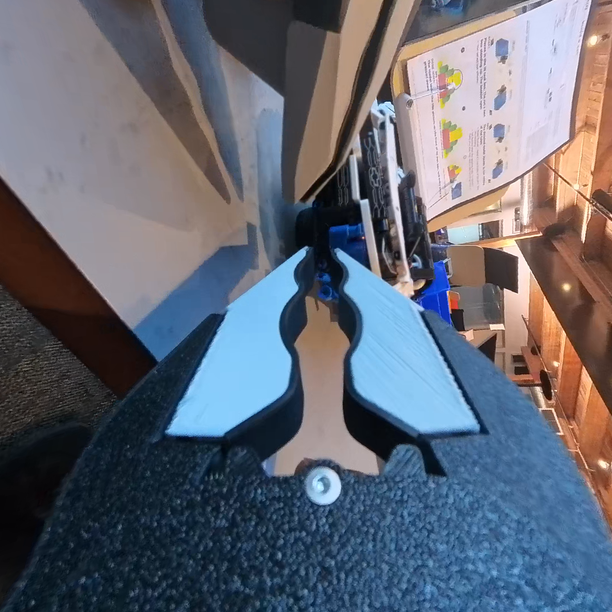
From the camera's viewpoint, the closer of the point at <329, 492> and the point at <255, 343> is the point at <329, 492>.
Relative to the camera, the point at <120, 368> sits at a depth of 10.7 cm.
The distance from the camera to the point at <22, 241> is 7.9 cm.
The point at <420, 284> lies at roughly 28.5 cm from the camera.
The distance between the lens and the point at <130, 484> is 6.0 cm.
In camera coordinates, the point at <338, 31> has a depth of 8.0 cm.
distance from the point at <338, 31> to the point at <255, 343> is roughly 8.7 cm
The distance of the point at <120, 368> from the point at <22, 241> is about 4.6 cm.
